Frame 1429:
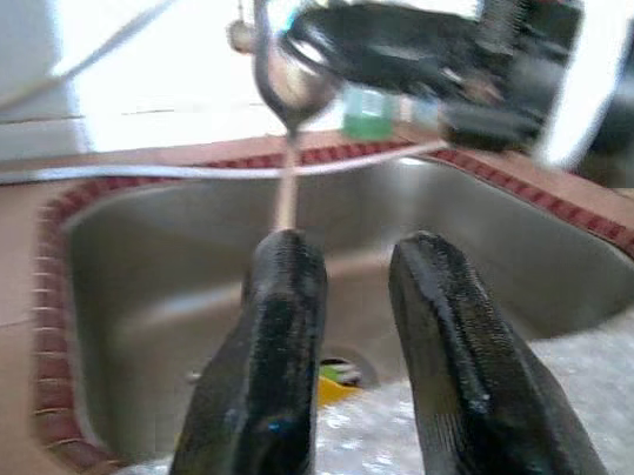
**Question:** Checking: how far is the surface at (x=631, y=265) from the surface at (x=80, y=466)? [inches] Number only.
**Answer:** 15.6

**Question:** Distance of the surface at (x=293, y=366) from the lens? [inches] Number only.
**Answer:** 2.5

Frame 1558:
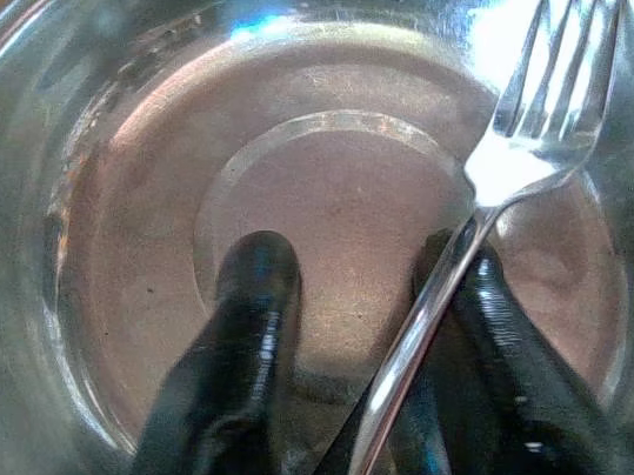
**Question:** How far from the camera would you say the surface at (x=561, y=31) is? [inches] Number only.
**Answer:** 4.6

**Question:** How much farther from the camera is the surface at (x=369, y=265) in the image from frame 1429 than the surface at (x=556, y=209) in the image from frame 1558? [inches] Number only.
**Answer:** 18.2

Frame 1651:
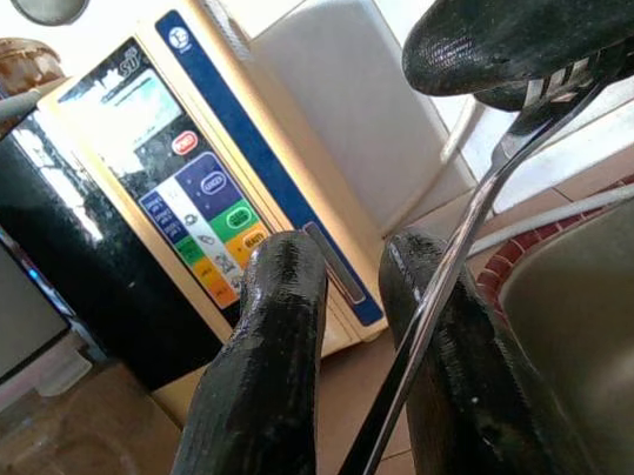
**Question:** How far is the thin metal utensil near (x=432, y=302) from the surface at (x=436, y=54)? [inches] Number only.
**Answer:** 2.4

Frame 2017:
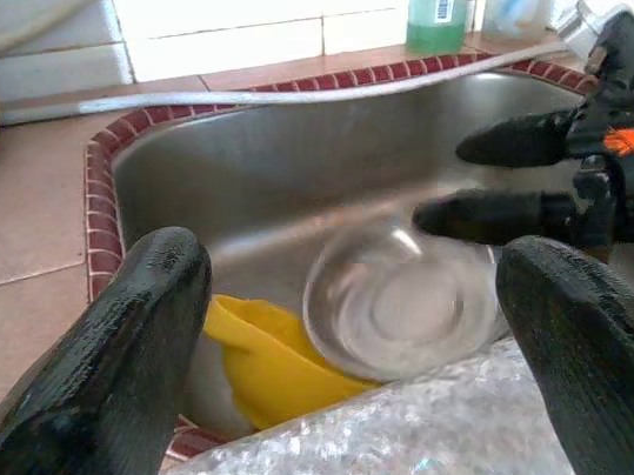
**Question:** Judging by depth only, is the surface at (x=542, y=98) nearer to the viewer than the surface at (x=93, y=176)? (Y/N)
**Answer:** N

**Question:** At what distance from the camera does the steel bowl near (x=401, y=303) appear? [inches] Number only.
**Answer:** 16.2

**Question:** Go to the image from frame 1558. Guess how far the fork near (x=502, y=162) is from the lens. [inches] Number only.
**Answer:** 4.7

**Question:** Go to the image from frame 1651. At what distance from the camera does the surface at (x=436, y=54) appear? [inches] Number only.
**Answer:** 4.1

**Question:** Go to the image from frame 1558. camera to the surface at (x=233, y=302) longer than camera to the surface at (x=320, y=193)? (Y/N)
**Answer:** N

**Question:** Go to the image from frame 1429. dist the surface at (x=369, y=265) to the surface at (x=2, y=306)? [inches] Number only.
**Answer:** 15.5

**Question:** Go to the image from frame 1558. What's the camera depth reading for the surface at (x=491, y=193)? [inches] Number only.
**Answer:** 4.6

